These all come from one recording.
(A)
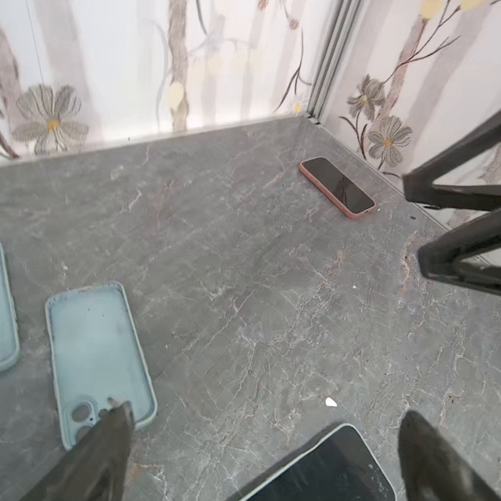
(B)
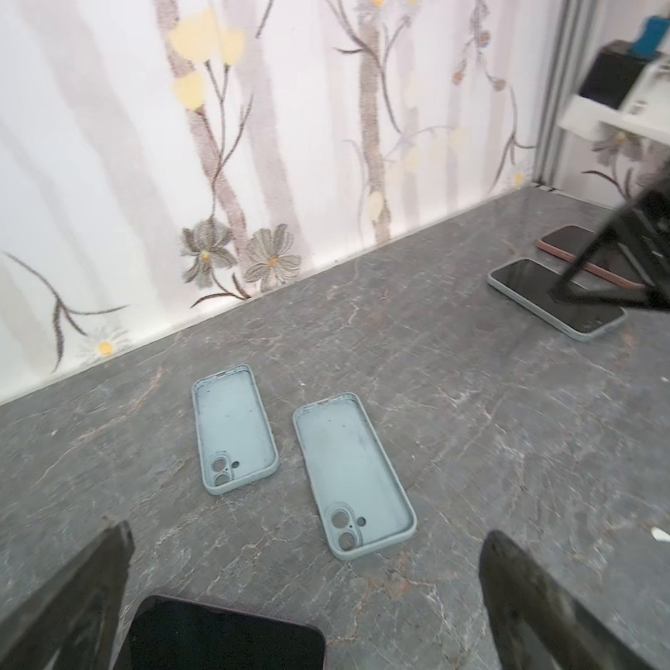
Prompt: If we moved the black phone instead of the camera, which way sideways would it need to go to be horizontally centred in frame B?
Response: right

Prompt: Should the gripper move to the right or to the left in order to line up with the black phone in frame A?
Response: right

